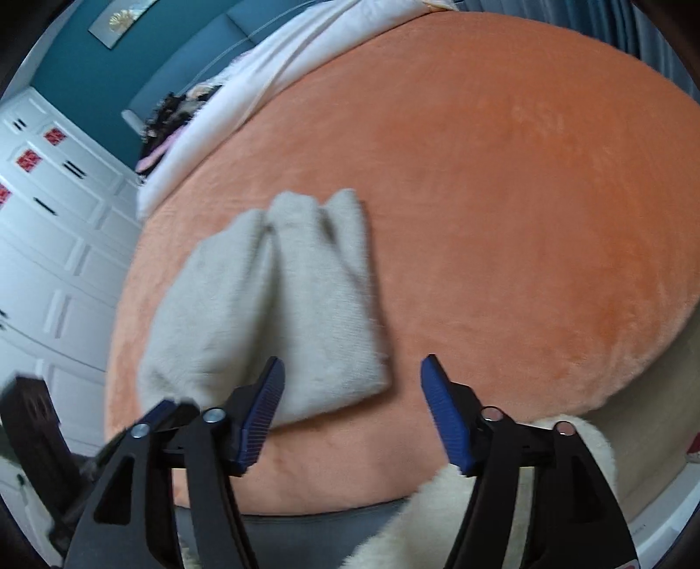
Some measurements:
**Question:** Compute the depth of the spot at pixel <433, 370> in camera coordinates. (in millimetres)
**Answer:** 99

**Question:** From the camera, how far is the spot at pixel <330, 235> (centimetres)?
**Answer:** 25.2

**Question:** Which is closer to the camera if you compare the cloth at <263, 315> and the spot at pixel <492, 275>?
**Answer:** spot at pixel <492, 275>

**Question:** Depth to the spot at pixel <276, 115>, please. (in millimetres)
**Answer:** 616

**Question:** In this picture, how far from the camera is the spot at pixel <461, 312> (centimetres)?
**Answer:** 17.4

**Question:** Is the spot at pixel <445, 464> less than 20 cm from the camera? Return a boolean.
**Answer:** true

